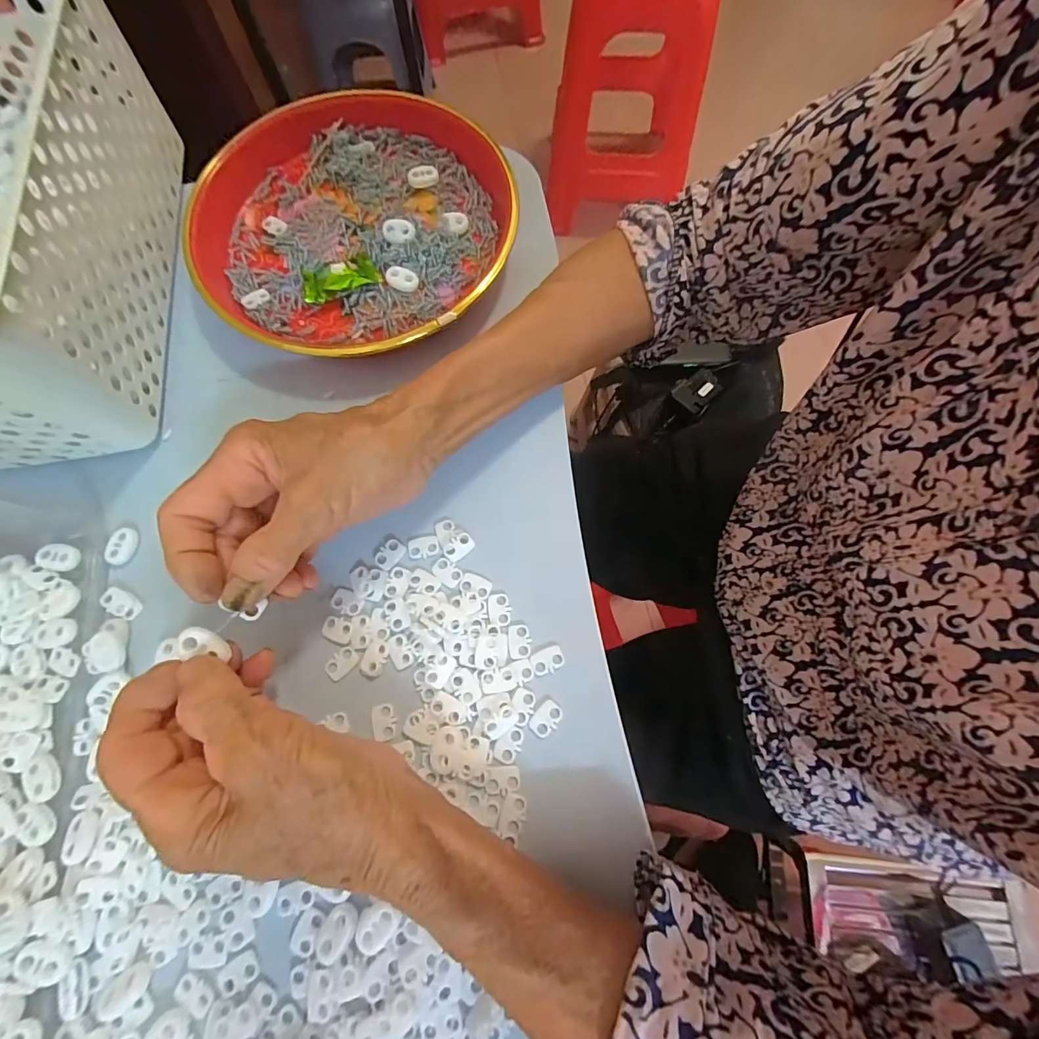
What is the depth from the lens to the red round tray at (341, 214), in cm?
32.1
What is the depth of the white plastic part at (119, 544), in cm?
27.5
